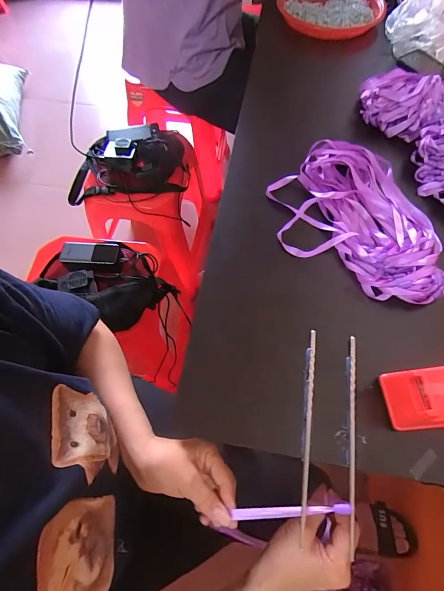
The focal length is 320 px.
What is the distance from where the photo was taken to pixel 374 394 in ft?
1.248

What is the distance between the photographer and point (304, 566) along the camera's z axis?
32.7 centimetres

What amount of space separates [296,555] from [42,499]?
0.257 meters

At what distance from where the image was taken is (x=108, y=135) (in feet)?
3.145

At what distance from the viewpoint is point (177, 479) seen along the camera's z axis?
33.4cm

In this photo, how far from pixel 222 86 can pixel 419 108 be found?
0.644 metres

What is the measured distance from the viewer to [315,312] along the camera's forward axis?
1.454 feet

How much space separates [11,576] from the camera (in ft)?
0.698

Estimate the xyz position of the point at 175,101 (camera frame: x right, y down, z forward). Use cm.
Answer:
(-15.8, -65.9, 108.7)

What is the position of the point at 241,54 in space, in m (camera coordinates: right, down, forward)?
(0.060, -0.719, 0.957)

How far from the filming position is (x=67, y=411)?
30.6 cm

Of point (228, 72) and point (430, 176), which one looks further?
point (228, 72)

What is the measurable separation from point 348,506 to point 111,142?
989mm

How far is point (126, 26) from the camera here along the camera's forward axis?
3.365 feet

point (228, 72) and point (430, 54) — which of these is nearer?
point (430, 54)

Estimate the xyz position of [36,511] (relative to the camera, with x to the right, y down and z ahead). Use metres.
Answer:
(-0.141, 0.163, 0.243)

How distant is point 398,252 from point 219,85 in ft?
2.740

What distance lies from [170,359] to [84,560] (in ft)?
1.910

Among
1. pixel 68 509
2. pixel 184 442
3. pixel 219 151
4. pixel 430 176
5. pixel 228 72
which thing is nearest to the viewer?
pixel 68 509

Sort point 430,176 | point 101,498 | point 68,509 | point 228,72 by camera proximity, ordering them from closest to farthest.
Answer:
point 68,509
point 101,498
point 430,176
point 228,72

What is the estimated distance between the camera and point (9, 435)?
0.235 meters

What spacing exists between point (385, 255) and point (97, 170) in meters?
0.829

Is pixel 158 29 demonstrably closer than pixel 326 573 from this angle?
No
